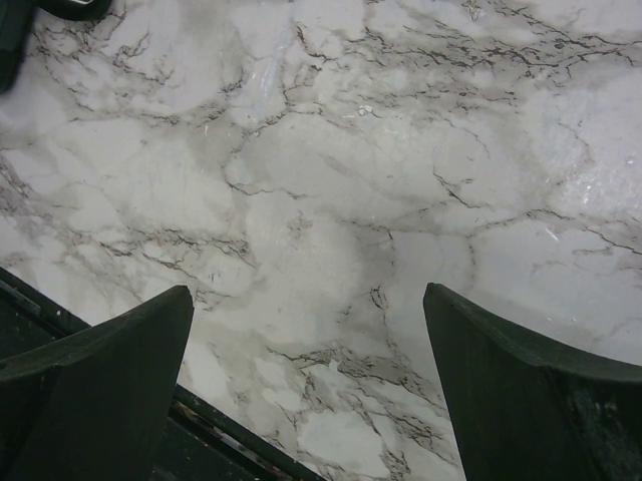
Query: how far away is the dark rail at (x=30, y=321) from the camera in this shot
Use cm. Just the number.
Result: 32.9
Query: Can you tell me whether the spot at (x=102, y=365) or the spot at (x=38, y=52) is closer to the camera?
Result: spot at (x=102, y=365)
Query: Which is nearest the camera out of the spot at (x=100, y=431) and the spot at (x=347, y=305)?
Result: spot at (x=100, y=431)
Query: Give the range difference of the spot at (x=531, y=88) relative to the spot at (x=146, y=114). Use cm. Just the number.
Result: -7.9
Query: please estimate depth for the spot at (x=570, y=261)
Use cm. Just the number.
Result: 18.5
